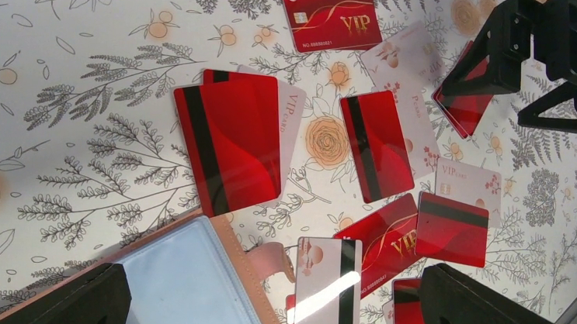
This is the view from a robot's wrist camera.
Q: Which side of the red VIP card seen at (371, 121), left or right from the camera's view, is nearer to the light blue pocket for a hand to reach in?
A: left
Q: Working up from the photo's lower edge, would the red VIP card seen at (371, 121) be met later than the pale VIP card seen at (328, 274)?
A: yes
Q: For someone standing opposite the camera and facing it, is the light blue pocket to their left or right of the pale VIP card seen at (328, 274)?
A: right
